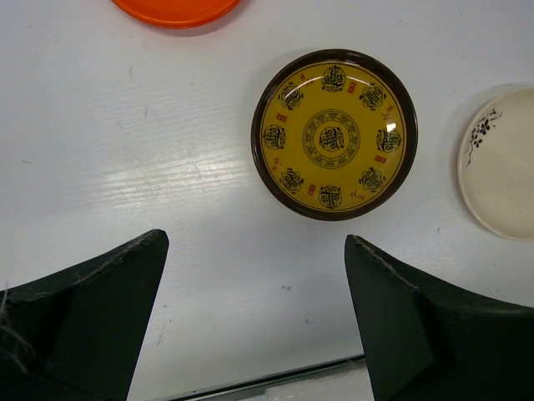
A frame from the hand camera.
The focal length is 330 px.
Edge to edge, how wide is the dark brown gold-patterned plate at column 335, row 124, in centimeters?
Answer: It measures about 15.4 cm.
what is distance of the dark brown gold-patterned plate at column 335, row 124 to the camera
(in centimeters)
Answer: The dark brown gold-patterned plate at column 335, row 124 sits about 30.9 cm away.
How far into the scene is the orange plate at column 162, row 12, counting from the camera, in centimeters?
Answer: 28.7 cm, roughly.
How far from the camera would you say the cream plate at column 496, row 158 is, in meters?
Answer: Roughly 0.328 m.
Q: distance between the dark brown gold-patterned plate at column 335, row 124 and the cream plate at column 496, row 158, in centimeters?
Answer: My estimate is 17.1 cm.
